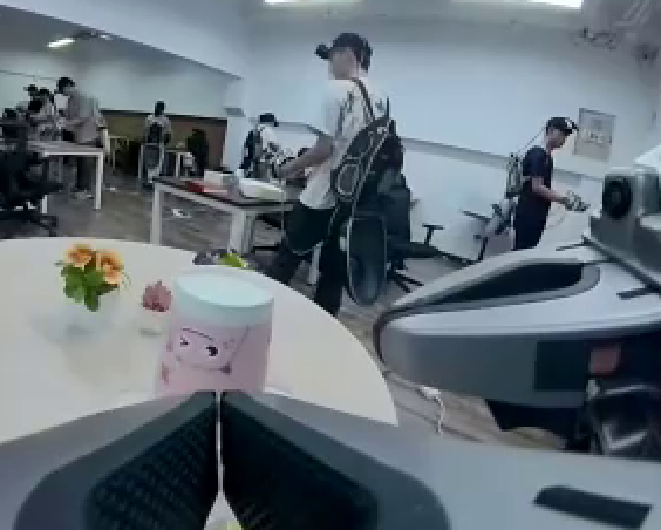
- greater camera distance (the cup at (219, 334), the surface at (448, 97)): The surface at (448, 97).
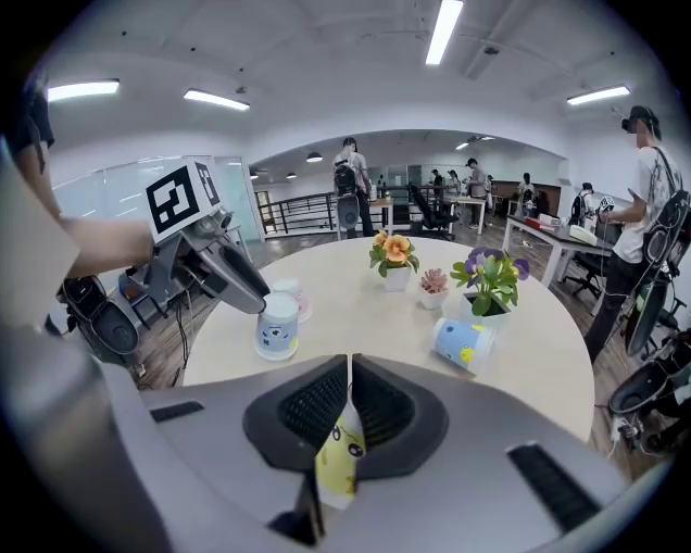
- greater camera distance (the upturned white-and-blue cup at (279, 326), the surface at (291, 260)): The surface at (291, 260).
